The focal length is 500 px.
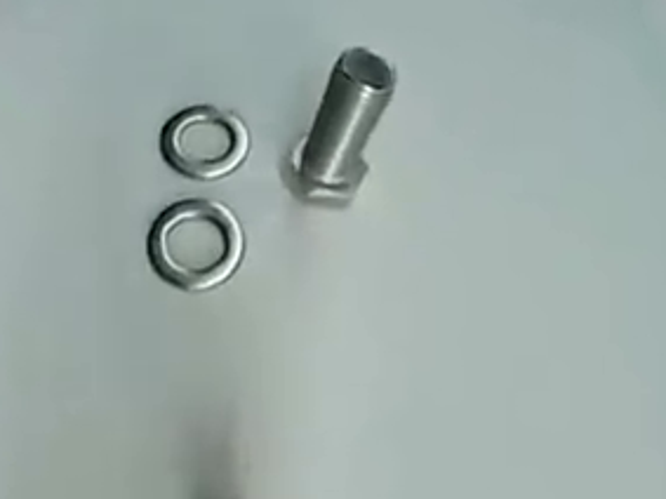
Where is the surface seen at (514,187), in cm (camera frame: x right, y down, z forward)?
(9.0, -3.3, 23.3)

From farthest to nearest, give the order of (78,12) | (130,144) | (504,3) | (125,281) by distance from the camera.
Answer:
(504,3) > (78,12) > (130,144) > (125,281)

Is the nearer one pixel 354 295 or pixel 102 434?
pixel 102 434

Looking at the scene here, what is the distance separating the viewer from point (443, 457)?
0.175 metres

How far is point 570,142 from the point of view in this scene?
0.858ft

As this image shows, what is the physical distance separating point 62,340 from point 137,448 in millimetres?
48

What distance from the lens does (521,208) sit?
0.752 ft

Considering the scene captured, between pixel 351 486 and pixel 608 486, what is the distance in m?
0.134

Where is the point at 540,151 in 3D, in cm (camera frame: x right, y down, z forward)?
(11.3, -5.6, 24.9)

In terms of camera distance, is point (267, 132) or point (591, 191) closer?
point (267, 132)

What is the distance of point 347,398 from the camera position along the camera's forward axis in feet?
0.567

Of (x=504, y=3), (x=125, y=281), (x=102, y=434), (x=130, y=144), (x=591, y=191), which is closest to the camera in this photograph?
(x=102, y=434)

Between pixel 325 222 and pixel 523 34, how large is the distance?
0.213m

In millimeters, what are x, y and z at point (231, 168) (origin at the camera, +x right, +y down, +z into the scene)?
(-39, -33, 195)

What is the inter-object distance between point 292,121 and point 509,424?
154 mm

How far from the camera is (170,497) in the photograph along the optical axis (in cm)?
14.4

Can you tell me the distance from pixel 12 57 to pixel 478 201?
229mm

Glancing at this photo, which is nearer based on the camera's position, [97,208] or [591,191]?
[97,208]

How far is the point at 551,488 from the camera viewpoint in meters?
0.183

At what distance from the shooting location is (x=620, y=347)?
8.66 inches

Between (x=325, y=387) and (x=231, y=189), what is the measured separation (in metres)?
0.084

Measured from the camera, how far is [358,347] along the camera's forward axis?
181mm

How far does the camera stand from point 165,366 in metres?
0.161
